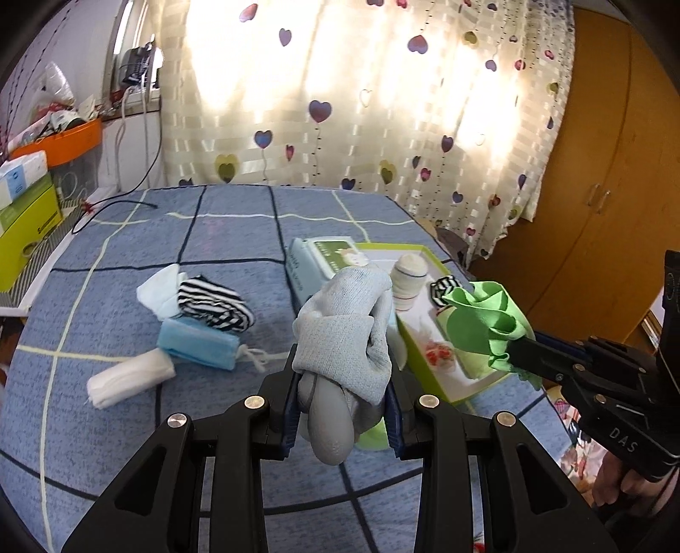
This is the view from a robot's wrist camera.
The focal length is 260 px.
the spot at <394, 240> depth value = 52 cm
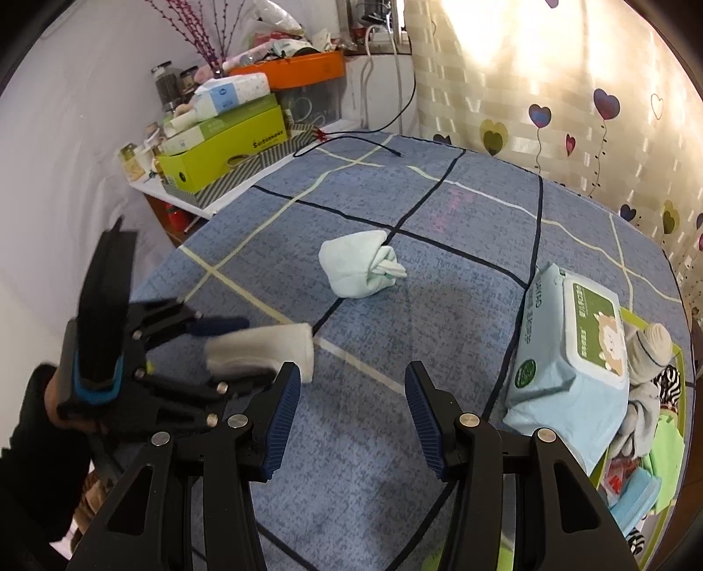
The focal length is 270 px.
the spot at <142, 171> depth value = 67 cm
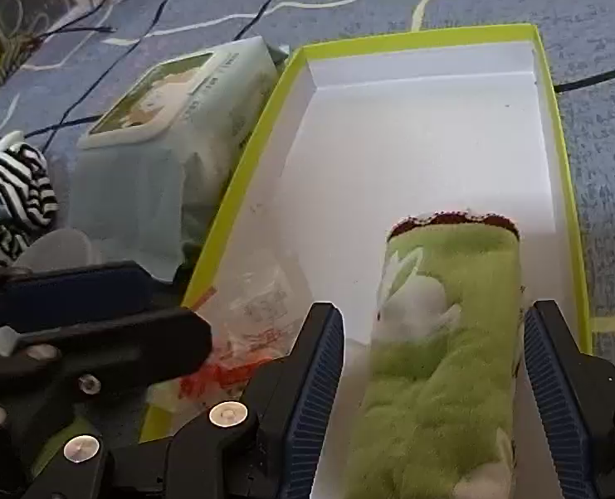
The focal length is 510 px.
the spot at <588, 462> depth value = 7 cm
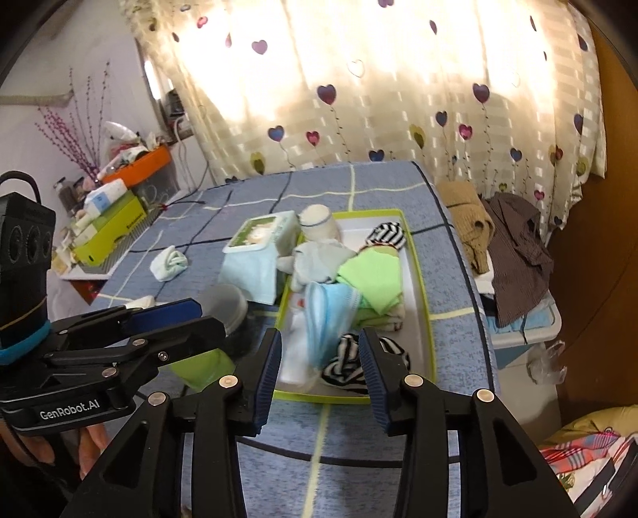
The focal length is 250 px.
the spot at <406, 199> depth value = 43 cm
